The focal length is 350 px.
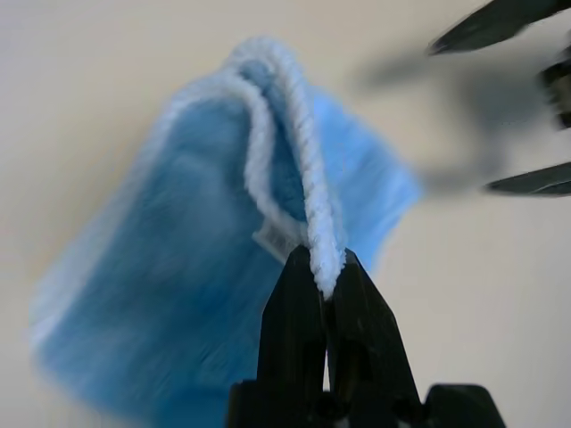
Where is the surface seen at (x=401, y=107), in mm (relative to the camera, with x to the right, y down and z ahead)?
(75, -71, 226)

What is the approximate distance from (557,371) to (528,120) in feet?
0.54

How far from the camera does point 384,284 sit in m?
0.20

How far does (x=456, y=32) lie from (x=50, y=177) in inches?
7.96

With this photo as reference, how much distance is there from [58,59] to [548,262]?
31.3 centimetres

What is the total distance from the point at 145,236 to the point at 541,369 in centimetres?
23.4

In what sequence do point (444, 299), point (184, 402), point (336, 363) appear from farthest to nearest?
point (444, 299), point (184, 402), point (336, 363)

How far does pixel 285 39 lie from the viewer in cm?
21.9

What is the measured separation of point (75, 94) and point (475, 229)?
0.797 ft

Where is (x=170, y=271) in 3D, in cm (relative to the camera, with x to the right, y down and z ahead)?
(-4.9, 2.4, 15.2)

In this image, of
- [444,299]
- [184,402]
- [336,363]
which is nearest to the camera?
[336,363]

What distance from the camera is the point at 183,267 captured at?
0.15 m

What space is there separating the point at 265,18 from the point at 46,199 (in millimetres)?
163

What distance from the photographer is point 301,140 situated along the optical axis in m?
0.11

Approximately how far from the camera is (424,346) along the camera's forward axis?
195mm

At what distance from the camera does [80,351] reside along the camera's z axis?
136 mm

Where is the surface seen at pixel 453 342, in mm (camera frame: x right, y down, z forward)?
(96, 72, 199)

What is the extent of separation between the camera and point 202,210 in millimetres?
165

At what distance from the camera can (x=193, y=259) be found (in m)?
0.15

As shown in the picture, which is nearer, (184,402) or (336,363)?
(336,363)

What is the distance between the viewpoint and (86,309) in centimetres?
14.2

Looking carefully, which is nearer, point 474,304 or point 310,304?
point 310,304

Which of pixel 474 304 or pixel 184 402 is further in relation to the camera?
pixel 474 304
